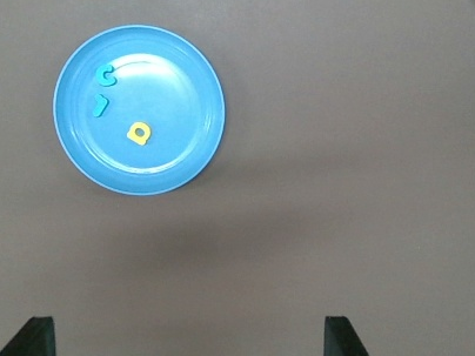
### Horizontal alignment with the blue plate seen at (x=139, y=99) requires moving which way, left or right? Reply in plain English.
The blue plate seen at (x=139, y=99)? left.

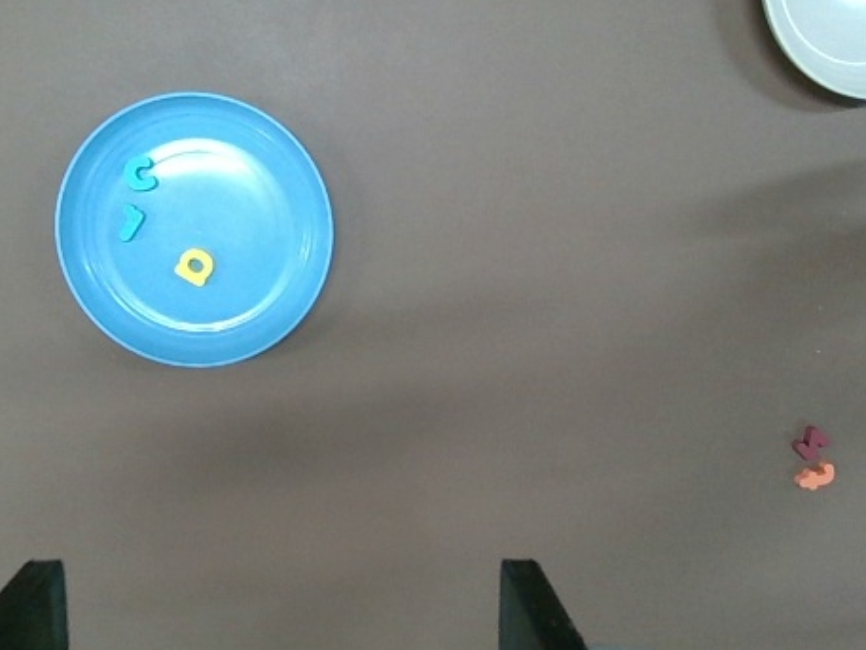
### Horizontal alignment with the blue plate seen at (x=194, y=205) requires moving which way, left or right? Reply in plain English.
The blue plate seen at (x=194, y=205)? left.

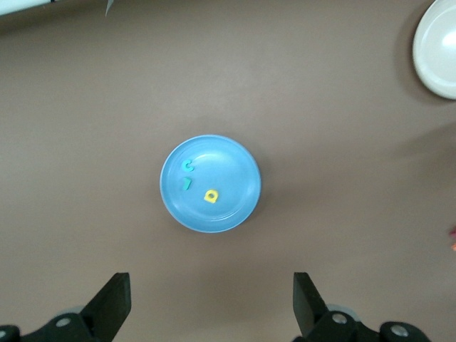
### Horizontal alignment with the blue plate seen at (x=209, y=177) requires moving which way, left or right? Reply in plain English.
The blue plate seen at (x=209, y=177)? left.

